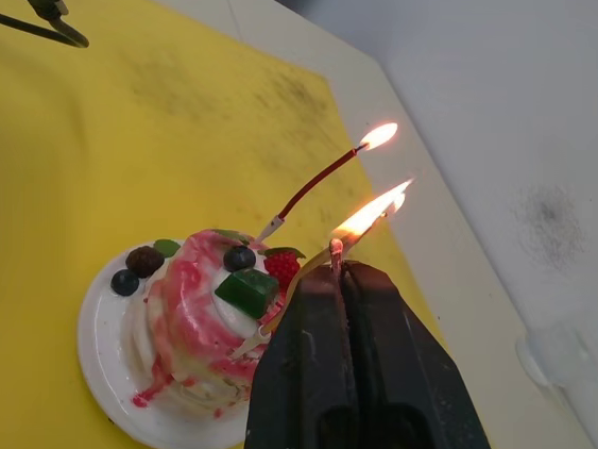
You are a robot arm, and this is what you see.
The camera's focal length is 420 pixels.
**Question:** Please tell me the depth of the burning match at 335,249 as seen from the camera. (in centimeters) No need to be exact. Spell it out.
**Answer:** Eleven centimetres.

**Question:** What depth would a depth sensor at the camera report for point 482,226, in centimeters? No need to be exact. Spell it out.
**Answer:** Sixty-eight centimetres.

**Question:** Nearer to camera: point 228,155, or point 67,377?
**Answer:** Point 67,377.

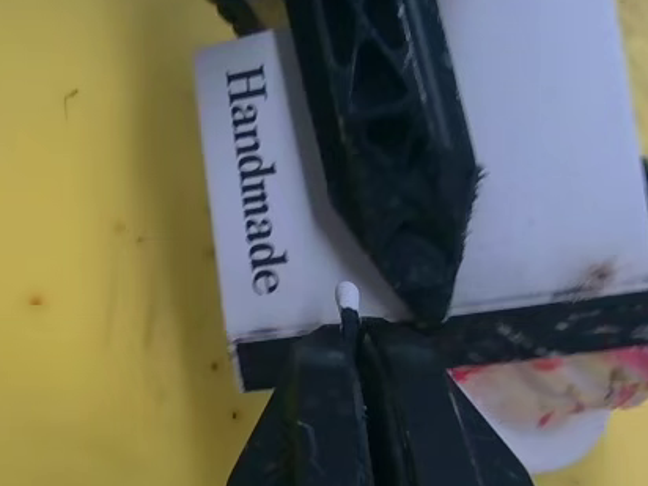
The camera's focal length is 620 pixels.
**Question:** Please tell me the depth of point 18,327 as seen from the camera. (in centimeters) No need to be exact. Spell it out.
**Answer:** Fifteen centimetres.

**Question:** What depth would a depth sensor at the camera report for the matchbox at 530,170, in centimeters? No need to be exact. Spell it out.
**Answer:** Twelve centimetres.

**Question:** Nearer to camera: the match at 348,302, or point 172,456?
**Answer:** The match at 348,302.

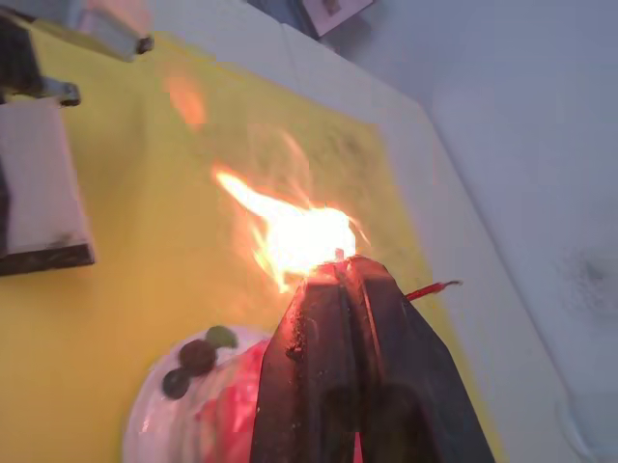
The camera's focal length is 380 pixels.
**Question:** Please tell me the depth of point 144,373 as seen from the camera. (in centimeters) No need to be exact. Spell it out.
**Answer:** Nineteen centimetres.

**Question:** What depth would a depth sensor at the camera report for point 532,312, in centimeters? No need to be exact. Spell it out.
**Answer:** Fifty-nine centimetres.

**Question:** Nearer to camera: point 553,440, or point 182,147?
**Answer:** Point 182,147.

